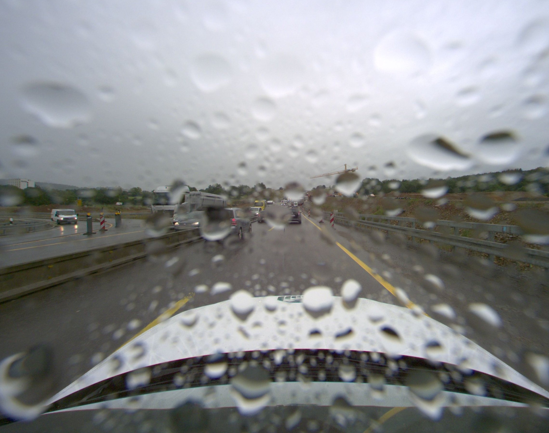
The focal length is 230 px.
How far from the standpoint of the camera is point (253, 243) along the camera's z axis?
1061 centimetres

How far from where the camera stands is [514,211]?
1209cm

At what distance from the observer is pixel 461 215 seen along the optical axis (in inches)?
622

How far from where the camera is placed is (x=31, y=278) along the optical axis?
4.79 m

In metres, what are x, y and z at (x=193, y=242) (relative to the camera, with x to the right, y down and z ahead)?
(-3.73, 1.17, 11.30)

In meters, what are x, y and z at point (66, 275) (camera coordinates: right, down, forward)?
(-4.42, 1.24, 5.45)

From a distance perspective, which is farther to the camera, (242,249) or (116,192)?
(116,192)

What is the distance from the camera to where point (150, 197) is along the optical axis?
62.4ft

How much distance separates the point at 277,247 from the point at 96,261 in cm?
547

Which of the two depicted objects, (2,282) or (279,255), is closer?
(2,282)

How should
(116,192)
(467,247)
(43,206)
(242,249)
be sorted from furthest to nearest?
(43,206) → (116,192) → (242,249) → (467,247)

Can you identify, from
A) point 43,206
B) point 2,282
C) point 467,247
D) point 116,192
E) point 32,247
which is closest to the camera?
point 2,282

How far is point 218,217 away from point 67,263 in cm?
563

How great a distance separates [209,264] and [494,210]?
55.2 ft

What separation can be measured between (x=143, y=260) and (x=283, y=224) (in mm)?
16022

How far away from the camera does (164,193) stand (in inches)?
770

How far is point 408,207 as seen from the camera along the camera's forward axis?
24.3m

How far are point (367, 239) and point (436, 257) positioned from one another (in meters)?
4.15

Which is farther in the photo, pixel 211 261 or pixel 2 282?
pixel 211 261

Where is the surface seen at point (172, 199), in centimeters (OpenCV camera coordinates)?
(-890, -151, 2142)

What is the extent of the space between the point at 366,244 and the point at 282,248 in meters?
3.54

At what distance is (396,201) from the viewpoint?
97.5 feet

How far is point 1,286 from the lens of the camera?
431 centimetres
